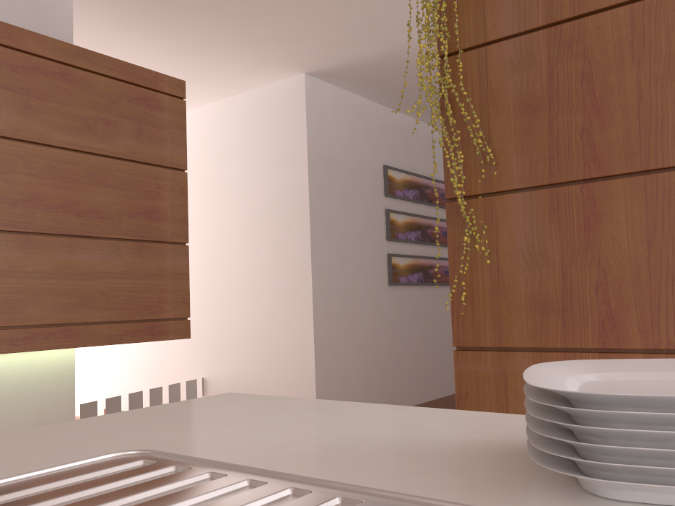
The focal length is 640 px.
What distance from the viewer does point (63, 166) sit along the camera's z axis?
246 centimetres

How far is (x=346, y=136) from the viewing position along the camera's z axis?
4672 mm

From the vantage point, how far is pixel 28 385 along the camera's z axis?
2.65 m

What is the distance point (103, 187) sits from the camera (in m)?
2.59

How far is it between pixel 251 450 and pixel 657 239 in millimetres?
1178

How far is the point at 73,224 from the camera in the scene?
247cm

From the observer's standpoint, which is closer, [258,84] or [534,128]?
[534,128]

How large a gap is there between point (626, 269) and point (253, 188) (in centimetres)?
339

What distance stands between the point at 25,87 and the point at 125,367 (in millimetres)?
3478

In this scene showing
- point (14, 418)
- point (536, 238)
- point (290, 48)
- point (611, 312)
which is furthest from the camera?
point (290, 48)

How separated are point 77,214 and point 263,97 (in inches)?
91.6

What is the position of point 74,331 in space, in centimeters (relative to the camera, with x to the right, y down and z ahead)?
(-101, 30, 244)

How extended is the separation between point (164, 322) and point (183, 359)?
228cm

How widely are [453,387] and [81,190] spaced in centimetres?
406

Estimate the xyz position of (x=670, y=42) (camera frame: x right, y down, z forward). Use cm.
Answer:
(74, -47, 144)

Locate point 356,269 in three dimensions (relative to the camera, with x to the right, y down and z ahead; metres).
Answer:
(0.14, 0.12, 4.65)

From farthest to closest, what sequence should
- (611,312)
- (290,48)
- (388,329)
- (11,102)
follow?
(388,329) > (290,48) > (11,102) > (611,312)

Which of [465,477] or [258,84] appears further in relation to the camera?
[258,84]

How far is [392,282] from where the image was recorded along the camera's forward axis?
197 inches

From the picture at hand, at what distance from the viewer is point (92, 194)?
8.36 ft

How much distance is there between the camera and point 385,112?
514cm

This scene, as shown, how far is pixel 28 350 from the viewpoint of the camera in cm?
229

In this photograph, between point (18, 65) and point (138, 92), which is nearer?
point (18, 65)
